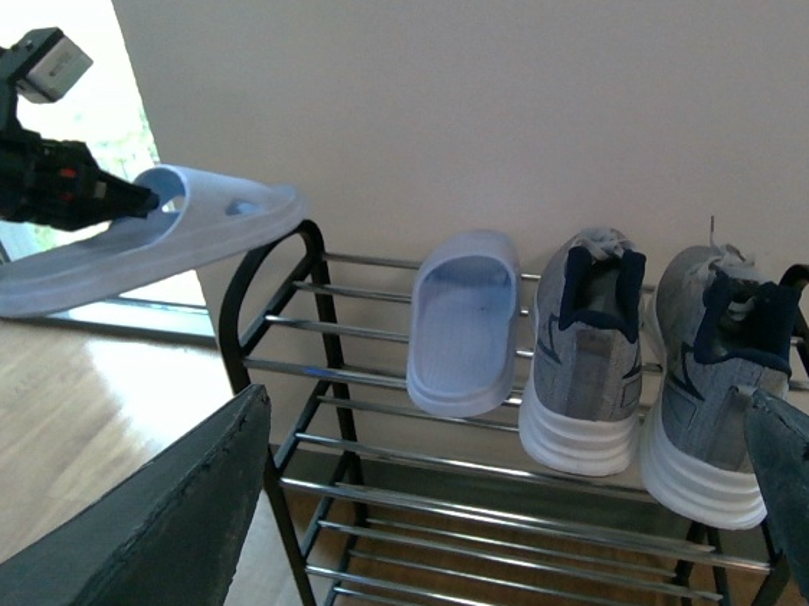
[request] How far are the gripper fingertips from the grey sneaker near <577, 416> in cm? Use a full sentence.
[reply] Distance from the claw tips to the grey sneaker near <577, 416> is estimated at 27.7 cm.
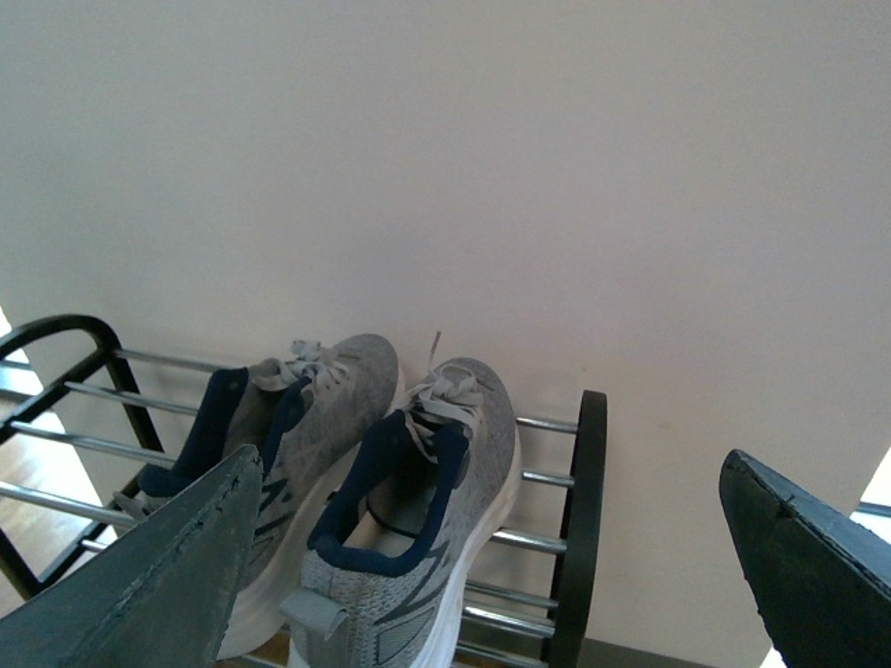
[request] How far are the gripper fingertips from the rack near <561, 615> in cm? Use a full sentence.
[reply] Distance from the claw tips to the rack is estimated at 25.2 cm.
